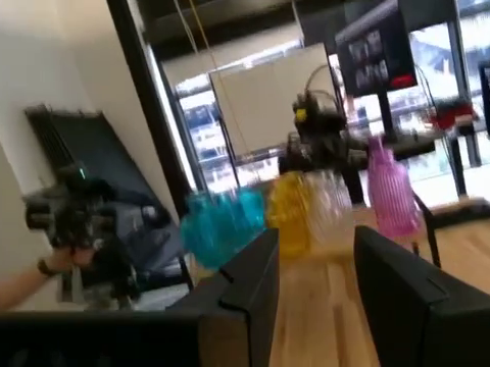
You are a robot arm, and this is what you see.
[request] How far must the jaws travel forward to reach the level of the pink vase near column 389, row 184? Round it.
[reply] Around 14 in forward.
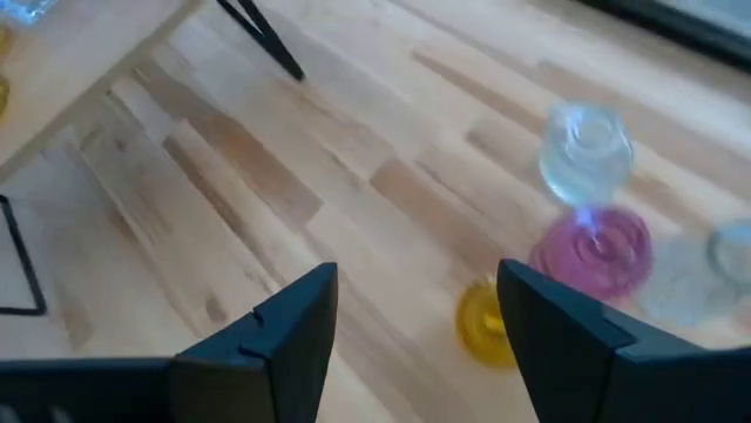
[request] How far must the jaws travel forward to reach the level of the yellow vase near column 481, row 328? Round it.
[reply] Around 6 in forward.
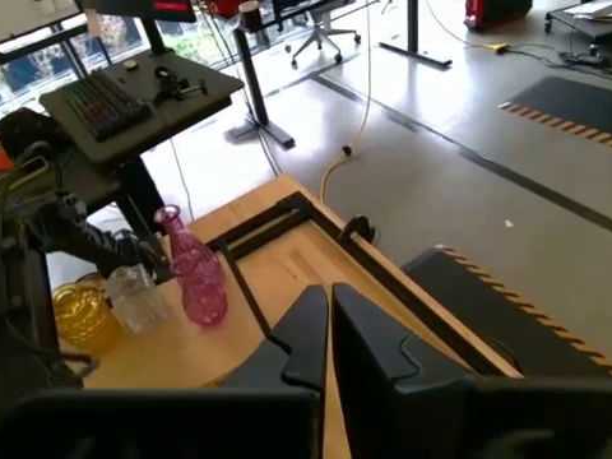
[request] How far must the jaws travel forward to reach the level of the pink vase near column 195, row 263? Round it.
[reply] Around 14 in forward.
